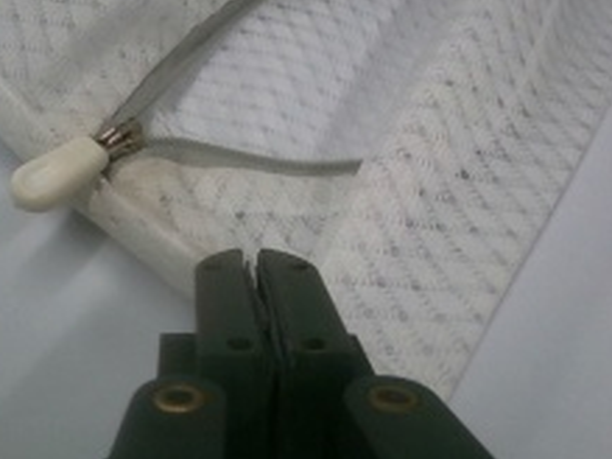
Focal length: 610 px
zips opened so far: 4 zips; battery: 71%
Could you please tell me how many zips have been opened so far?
4 zips

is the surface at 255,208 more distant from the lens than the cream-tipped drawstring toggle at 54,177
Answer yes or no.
Yes.

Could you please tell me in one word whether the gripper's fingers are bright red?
No

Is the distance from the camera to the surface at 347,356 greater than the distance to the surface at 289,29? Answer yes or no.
No.

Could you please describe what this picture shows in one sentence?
A dark two-fingered gripper is held in front of a white mesh fabric item with an open zipper-like edge and a cream-coloured pull, resting on a pale surface.

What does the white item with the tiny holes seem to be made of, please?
It seems to be made of a woven or knitted mesh fabric.

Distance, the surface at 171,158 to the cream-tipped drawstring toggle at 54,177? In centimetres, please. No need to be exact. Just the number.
4

